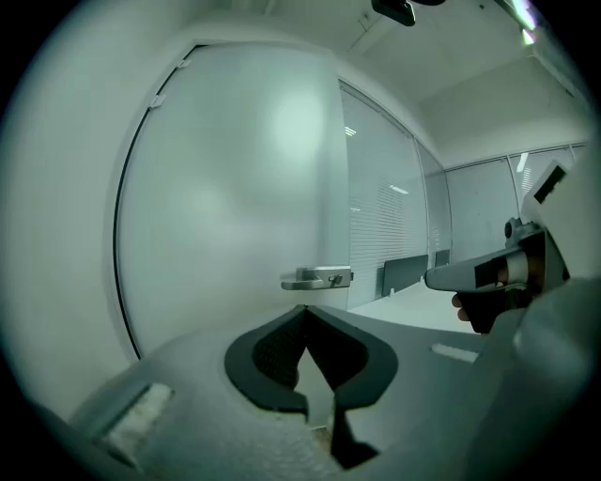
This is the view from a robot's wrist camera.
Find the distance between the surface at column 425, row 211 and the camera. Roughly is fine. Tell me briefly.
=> Maybe 46 in.
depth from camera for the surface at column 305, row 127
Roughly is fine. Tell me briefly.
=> The surface at column 305, row 127 sits about 24 in away.
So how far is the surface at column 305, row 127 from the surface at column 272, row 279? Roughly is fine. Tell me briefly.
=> Estimated: 30 in.
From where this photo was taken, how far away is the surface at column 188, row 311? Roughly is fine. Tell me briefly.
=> 16 in, roughly.
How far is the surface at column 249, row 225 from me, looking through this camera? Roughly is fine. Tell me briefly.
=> Maybe 20 in.
